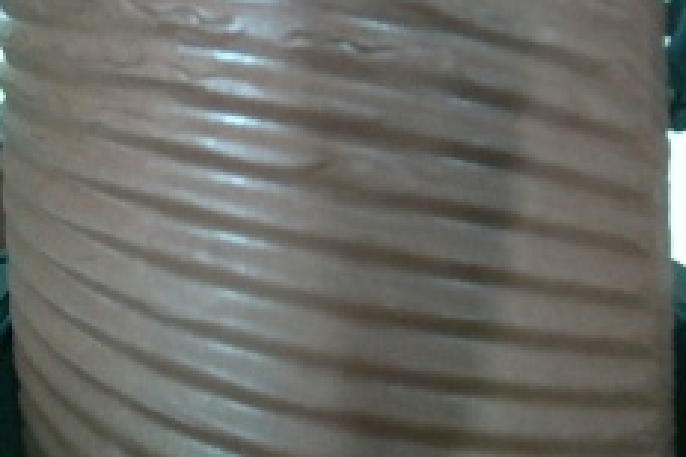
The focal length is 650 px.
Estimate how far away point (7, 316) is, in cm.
7.4
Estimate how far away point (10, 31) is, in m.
0.06
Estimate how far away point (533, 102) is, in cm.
4.8
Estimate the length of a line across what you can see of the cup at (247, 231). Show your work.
Physical size ≈ 6.2 cm
Endpoints: (10, 231), (666, 231)
Apparent size = 666 − 10 = 656 px
